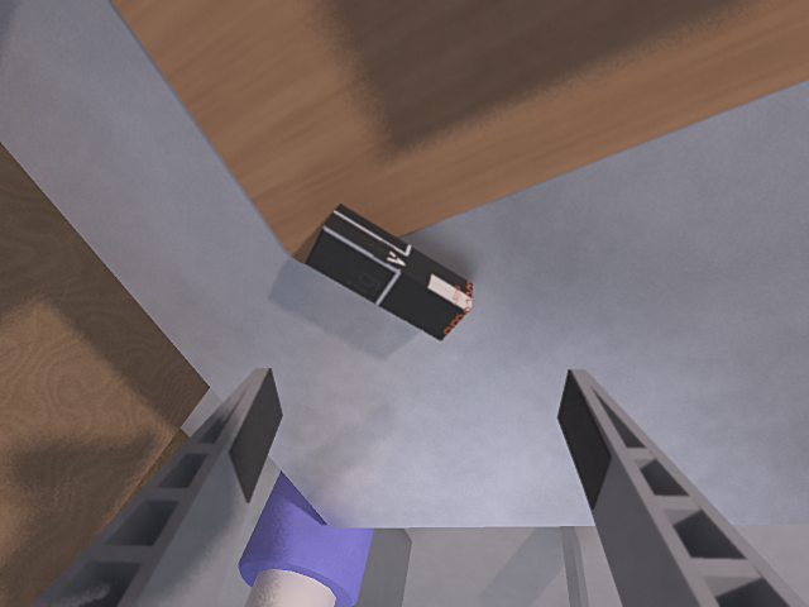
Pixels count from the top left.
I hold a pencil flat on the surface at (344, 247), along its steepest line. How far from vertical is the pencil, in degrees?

around 89°

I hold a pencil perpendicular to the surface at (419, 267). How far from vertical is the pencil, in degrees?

around 90°

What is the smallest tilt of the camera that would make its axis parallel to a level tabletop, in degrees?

around 53°

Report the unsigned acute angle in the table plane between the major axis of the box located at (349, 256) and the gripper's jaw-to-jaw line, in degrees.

around 32°

